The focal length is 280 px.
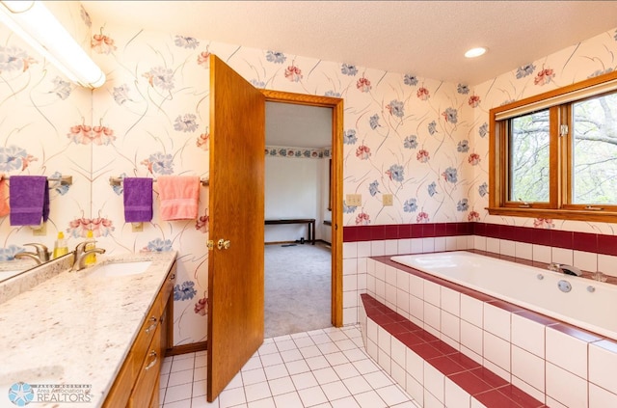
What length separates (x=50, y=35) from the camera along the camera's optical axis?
1.12 m

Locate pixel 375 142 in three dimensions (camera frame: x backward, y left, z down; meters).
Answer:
(-2.41, -0.58, -0.53)

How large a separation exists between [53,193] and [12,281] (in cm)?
54

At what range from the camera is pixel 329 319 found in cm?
245

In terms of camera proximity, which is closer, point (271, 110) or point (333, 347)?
point (333, 347)

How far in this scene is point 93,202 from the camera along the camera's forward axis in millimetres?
1749

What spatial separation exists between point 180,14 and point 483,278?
9.42 ft

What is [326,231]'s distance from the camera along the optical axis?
6098 millimetres

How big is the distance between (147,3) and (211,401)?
2.19m

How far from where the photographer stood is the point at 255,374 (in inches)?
67.9

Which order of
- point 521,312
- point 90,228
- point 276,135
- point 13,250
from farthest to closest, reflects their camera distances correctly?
point 276,135, point 90,228, point 521,312, point 13,250

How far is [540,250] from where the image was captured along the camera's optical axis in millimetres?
2201

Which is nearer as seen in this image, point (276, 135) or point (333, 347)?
point (333, 347)

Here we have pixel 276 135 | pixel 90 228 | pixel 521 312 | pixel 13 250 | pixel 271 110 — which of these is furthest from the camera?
pixel 276 135

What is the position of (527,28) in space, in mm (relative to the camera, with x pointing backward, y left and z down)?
(-1753, -1384, -1107)

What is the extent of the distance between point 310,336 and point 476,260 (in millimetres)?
1524

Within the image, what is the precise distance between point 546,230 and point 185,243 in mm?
2720

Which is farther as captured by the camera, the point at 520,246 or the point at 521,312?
the point at 520,246

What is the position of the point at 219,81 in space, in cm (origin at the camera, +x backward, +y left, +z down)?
(-152, 49, -67)

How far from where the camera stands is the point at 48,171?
1376 mm

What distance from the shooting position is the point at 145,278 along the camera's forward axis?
4.27 feet

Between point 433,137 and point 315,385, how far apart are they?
2245 mm

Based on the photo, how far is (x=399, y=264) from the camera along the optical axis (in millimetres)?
2205
